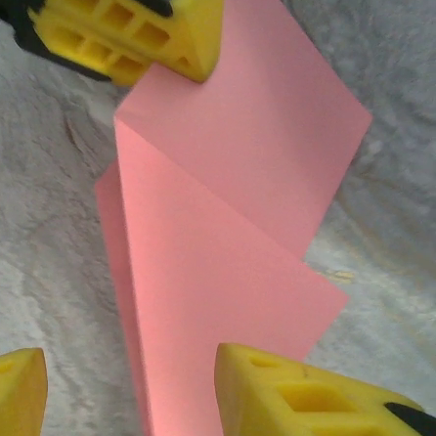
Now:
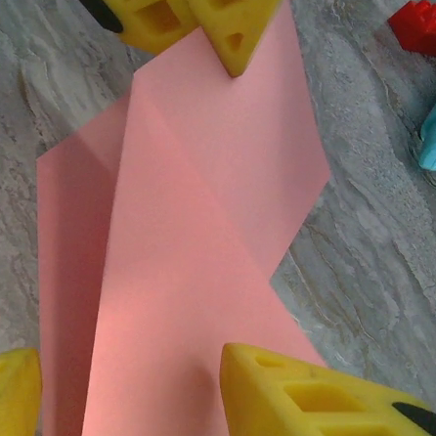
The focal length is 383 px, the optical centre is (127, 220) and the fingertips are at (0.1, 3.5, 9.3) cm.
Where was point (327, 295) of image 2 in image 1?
[393, 242]
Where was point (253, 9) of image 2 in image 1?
[180, 41]
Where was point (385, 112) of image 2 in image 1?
out of view
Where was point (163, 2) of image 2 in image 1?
[124, 56]
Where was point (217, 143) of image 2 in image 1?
[202, 142]
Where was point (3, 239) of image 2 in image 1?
[72, 252]
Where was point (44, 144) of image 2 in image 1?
[92, 173]
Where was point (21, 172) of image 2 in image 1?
[78, 199]
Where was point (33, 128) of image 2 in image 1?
[82, 163]
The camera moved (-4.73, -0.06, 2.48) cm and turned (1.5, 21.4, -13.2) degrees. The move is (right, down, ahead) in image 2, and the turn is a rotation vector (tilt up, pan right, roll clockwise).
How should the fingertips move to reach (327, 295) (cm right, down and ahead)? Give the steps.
In image 1: (393, 242)
Lens distortion: small
Without the rotation = (393, 242) rotated by (-1.5, -21.4, 13.2) degrees = (209, 284)
Parallax in x = 209 − 327 = -118 px
Pixels from centre = 209 − 127 = 82 px
Depth = (focal length × move right − pixels from centre × move ahead) / parallax = (383 × (-4.73) − 82 × 2.48) / (-118) = (-1811.59 − 203.36) / (-118) = -2014.95 / (-118) = 17.1 cm
Right of the camera = (x − centre x) × depth / focal length = (327 − 127) × 17.1 / 383 = 8.9 cm
Down from the camera = (y − centre y) × depth / focal length = (295 − 220) × 17.1 / 383 = 3.3 cm
From the fingertips = (right, down, depth) − fingertips = (8.9, 3.3, 17.1) − (0.1, 3.5, 9.3) = (8.8, -0.2, 7.8) cm
Between the fingers? no
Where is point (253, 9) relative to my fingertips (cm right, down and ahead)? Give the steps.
In image 1: (180, 41)
Lens distortion: small
Without the rotation = (180, 41) rotated by (-1.5, -21.4, 13.2) degrees = (75, 53)
Parallax in x = 75 − 253 = -178 px
Pixels from centre = 75 − 127 = -52 px
Depth = (focal length × move right − pixels from centre × move ahead) / parallax = (383 × (-4.73) − (-52) × 2.48) / (-178) = (-1811.59 − (-128.96)) / (-178) = -1682.63 / (-178) = 9.5 cm
Right of the camera = (x − centre x) × depth / focal length = (253 − 127) × 9.5 / 383 = 3.1 cm
Down from the camera = (y − centre y) × depth / focal length = (9 − 220) × 9.5 / 383 = -5.2 cm
From the fingertips = (right, down, depth) − fingertips = (3.1, -5.2, 9.5) − (0.1, 3.5, 9.3) = (3.0, -8.7, 0.2) cm
Between the fingers? no
